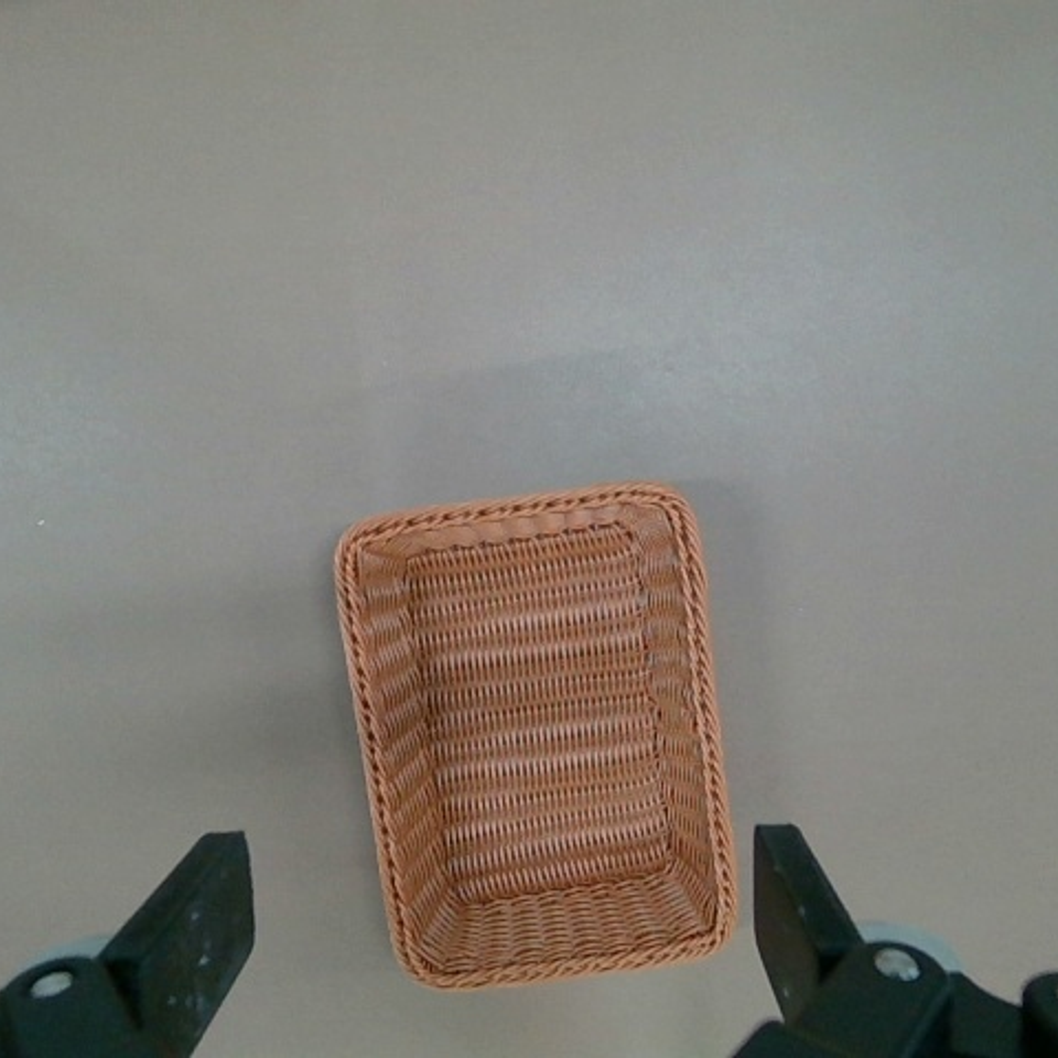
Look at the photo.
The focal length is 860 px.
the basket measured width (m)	0.236
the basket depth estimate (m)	0.622
